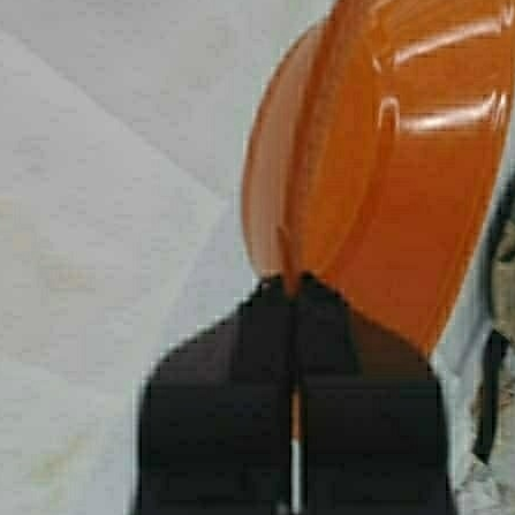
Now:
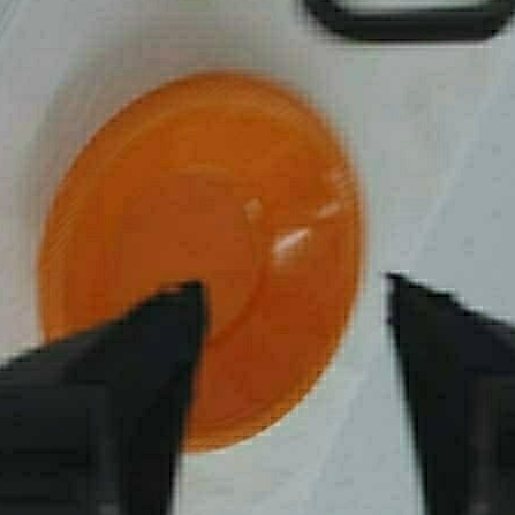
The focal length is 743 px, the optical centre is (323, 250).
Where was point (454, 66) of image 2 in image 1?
out of view
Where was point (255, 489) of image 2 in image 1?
[111, 299]
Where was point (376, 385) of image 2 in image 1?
[227, 217]
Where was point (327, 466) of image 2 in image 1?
[179, 289]
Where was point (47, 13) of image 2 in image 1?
out of view
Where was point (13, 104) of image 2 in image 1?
out of view
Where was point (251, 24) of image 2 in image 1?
out of view
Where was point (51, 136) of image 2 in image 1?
out of view
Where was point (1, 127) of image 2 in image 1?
out of view
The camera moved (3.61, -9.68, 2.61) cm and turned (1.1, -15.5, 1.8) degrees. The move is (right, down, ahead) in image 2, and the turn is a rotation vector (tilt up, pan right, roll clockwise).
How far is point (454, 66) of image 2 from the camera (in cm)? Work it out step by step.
Same point in image 1: out of view, so can't triangulate
Depth by eye ≈ 43.5 cm
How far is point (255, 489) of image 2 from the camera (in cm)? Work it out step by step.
Same point in image 1: (111, 299)
Lens distortion: small
Without the rotation = (111, 299) rotated by (-1.1, 15.5, -1.8) degrees = (319, 315)
Disparity in y = 315 − 489 = -174 px
Pixels from centre = 315 − 250 = 65 px
Depth = (focal length × move down − pixels from centre × move ahead) ÷ disparity = (743 × (-9.68) − 65 × 2.61) ÷ (-174) = (-7192.24 − 169.65) ÷ (-174) = -7361.89 ÷ (-174) = 42.3 cm
